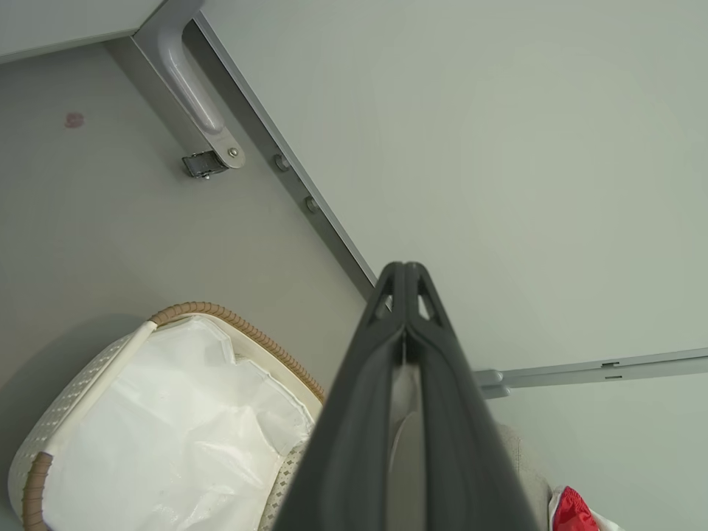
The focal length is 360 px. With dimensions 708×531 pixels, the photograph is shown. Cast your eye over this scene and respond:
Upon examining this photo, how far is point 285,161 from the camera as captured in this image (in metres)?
0.726

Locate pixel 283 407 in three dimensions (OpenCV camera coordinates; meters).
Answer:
(-0.092, 0.188, 0.495)

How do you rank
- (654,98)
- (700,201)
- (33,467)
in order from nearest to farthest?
(33,467)
(654,98)
(700,201)

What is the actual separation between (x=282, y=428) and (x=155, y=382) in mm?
173

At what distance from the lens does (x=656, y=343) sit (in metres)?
0.652

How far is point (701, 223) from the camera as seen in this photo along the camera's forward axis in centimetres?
47.8

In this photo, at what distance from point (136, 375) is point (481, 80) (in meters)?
0.548

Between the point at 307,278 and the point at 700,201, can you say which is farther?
the point at 307,278

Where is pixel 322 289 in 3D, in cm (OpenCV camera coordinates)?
(-6.2, 4.9, 75.6)

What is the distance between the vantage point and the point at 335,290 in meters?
0.787

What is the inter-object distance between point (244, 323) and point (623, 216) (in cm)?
56.9

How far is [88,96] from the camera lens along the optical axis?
477mm

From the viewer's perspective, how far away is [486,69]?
1.512 feet

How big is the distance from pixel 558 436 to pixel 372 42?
1.051 m

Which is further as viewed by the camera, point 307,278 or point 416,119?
point 307,278

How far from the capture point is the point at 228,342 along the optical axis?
1.395ft

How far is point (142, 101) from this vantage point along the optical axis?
1.749 ft

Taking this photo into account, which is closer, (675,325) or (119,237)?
(119,237)

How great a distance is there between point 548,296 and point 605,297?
10.0cm

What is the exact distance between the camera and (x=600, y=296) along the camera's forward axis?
62.6 cm

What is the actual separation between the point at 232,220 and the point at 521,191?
473 mm

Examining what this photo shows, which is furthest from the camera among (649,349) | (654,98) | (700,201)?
(649,349)

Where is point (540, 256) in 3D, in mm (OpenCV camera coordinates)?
(336, -16, 615)
